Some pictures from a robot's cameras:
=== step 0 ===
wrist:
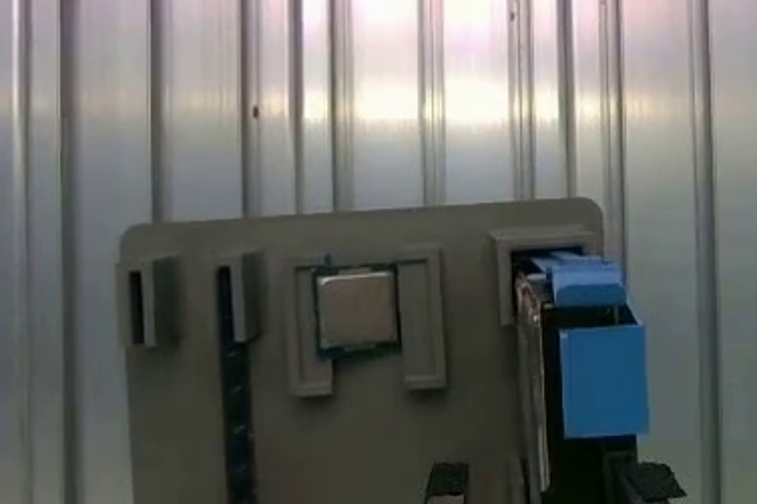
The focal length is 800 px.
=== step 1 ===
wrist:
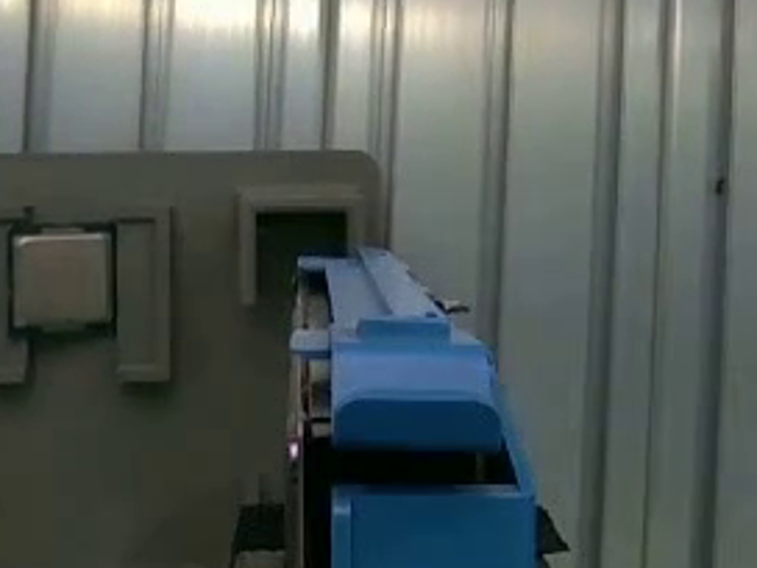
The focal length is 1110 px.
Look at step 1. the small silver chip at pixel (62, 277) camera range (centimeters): 36.5
